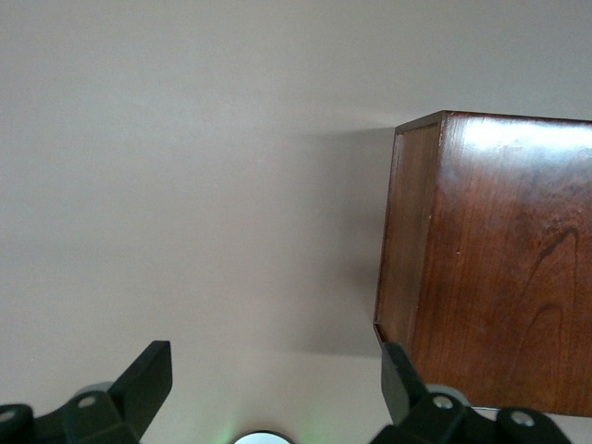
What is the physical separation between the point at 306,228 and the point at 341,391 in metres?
0.32

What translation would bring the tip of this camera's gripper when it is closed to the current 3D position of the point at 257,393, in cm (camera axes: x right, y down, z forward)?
(-6.8, 25.4, 51.0)

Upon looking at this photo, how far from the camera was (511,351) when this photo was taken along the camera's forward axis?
41.5cm

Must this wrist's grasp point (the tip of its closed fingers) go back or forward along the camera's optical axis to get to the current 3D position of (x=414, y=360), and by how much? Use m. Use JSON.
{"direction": "forward", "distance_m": 0.259}

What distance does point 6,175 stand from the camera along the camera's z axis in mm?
611

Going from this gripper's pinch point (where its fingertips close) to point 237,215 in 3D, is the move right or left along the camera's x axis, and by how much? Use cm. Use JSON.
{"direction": "left", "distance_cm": 9.5}

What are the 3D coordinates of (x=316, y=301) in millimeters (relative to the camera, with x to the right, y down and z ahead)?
(32, 133, 638)

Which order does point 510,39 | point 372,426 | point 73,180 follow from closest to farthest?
point 510,39 < point 73,180 < point 372,426

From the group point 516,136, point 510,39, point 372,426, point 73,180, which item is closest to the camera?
point 516,136

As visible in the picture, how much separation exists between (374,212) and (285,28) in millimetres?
327

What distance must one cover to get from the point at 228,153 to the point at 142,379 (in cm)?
50.9

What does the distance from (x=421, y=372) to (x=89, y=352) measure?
59.5 centimetres

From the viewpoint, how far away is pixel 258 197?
608 millimetres

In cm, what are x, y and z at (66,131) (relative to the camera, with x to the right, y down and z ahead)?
(-39.1, -15.8, 59.6)

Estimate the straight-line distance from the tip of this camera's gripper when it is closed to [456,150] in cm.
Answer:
31.1

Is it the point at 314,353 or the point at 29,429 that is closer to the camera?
the point at 29,429

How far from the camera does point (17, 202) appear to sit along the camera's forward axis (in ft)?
2.03

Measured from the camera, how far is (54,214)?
62.2cm

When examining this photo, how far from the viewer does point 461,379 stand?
42.4 cm

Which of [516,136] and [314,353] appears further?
[314,353]

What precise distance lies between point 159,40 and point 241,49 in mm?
133

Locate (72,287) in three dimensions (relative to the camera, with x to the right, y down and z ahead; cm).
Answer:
(-41.0, 11.1, 64.5)

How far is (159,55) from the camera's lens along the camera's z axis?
57.1 cm

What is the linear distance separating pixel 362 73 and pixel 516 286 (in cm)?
38.2

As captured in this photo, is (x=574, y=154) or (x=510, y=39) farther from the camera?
(x=510, y=39)

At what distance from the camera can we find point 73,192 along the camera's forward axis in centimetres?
61.4

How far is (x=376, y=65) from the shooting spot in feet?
1.86
